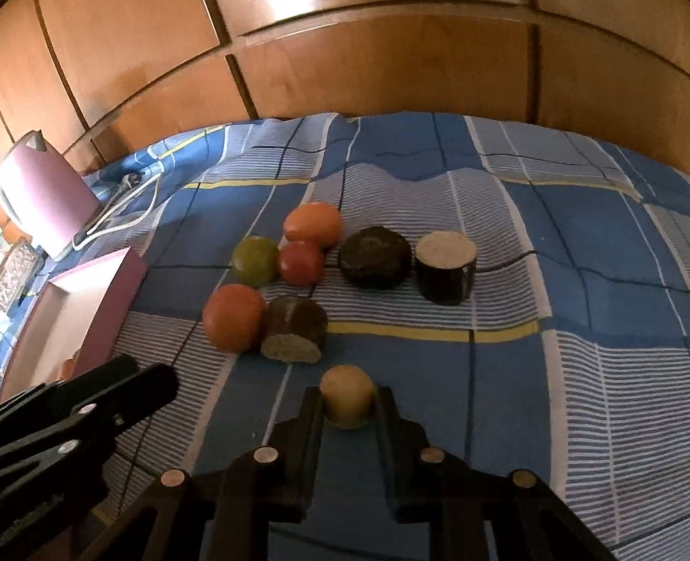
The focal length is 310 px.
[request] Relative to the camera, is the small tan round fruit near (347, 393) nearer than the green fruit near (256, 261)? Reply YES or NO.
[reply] YES.
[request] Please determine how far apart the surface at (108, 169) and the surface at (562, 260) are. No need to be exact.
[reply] Approximately 70 cm.
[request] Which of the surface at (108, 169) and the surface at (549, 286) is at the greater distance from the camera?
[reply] The surface at (108, 169).
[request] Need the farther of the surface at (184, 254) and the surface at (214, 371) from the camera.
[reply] The surface at (184, 254).
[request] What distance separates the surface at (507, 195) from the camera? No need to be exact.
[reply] Approximately 19 cm.
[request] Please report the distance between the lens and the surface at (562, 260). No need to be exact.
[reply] Approximately 15 cm.
